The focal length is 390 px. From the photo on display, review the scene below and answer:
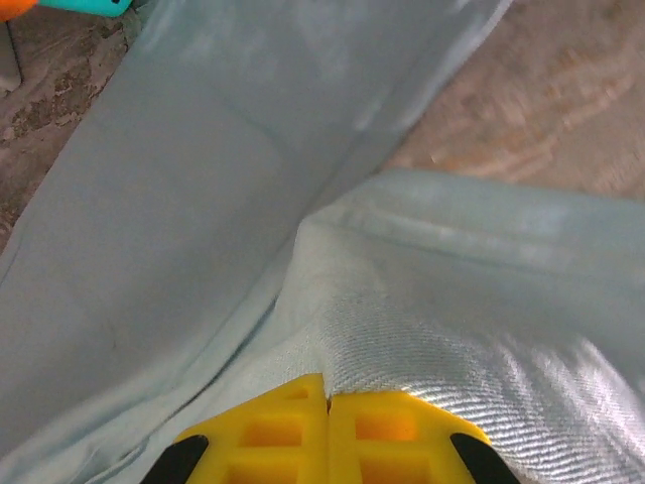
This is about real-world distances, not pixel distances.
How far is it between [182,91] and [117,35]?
0.087 m

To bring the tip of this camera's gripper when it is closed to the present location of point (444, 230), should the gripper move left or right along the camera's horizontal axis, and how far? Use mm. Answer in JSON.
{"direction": "right", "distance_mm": 76}

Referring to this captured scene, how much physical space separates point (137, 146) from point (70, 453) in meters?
0.298

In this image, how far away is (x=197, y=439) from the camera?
0.207ft

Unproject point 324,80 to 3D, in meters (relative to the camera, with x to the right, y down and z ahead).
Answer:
(0.000, -0.115, 0.278)

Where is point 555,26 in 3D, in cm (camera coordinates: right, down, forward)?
(13.5, -12.6, 22.7)

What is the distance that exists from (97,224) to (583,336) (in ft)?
1.292

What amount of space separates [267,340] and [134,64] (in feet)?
0.852

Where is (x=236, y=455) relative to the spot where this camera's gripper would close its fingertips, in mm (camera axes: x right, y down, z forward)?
(-14, -3, -34)

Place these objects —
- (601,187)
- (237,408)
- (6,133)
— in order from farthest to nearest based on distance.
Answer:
(6,133) → (601,187) → (237,408)

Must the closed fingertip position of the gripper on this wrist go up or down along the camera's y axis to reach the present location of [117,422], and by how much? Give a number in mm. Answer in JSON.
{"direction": "down", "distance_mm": 136}

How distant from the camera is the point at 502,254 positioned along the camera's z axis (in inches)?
9.50

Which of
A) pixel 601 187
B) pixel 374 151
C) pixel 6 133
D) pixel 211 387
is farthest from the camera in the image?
pixel 6 133

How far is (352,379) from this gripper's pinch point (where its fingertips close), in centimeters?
1.6

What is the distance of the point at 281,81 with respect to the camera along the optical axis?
28.9 cm

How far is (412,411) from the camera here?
0.232 feet

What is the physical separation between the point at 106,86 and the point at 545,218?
14.51 inches

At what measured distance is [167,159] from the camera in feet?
1.088

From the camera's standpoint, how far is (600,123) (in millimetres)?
223

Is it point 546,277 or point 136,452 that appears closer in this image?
point 546,277

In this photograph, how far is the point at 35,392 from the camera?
0.419m

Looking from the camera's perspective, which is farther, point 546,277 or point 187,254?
point 187,254

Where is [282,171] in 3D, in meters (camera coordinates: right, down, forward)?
(-0.031, -0.053, 0.295)

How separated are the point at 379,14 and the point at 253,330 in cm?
24.8

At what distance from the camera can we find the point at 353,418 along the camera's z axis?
0.229 ft

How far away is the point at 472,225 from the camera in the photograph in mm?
247

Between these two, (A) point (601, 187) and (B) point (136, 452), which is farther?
(B) point (136, 452)
